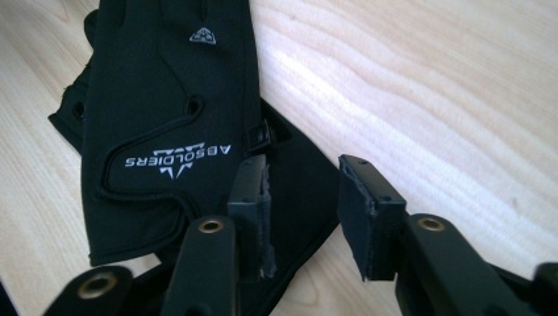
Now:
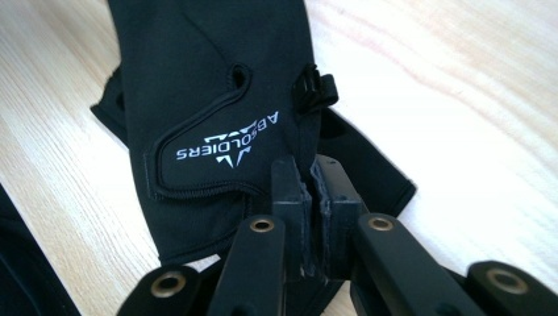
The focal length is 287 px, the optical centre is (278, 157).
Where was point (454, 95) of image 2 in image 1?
[404, 94]
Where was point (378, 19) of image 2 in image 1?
[329, 22]
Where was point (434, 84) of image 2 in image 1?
[384, 85]
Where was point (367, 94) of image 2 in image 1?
[316, 97]
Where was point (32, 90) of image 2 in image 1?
out of view
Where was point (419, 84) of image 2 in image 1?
[368, 85]
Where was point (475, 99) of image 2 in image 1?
[426, 97]
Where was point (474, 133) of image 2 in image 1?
[424, 132]
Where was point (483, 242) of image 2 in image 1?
hidden
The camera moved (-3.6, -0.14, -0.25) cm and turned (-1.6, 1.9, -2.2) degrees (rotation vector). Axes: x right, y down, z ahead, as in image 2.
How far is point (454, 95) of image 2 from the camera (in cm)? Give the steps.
Match in image 1: (404, 94)
Lens distortion: small
With the camera's turn undone = (404, 94) rotated by (1.6, -1.9, 2.2) degrees = (396, 91)
Disparity in x = 396 - 454 = -58 px
Pixels from centre = 396 - 278 = 118 px
Depth = (focal length · move right - pixels from centre · move ahead) / disparity = (287 · (-3.6) - 118 · (-0.25)) / (-58) = (-1033.2 - (-29.5)) / (-58) = -1003.7 / (-58) = 17.3 cm
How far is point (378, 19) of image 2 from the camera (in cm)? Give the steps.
Match in image 1: (329, 22)
Lens distortion: small
With the camera's turn undone = (329, 22) rotated by (1.6, -1.9, 2.2) degrees = (325, 15)
Disparity in x = 325 - 378 = -53 px
Pixels from centre = 325 - 278 = 47 px
Depth = (focal length · move right - pixels from centre · move ahead) / disparity = (287 · (-3.6) - 47 · (-0.25)) / (-53) = (-1033.2 - (-11.75)) / (-53) = -1021.45 / (-53) = 19.3 cm
